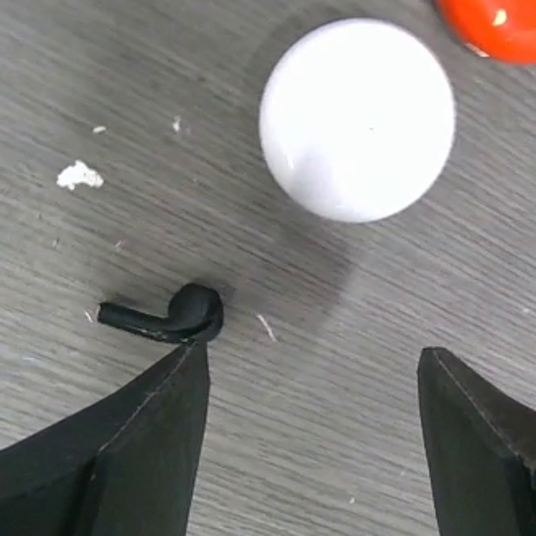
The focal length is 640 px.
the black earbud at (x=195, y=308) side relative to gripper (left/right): Left
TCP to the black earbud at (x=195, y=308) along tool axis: 0.023 m
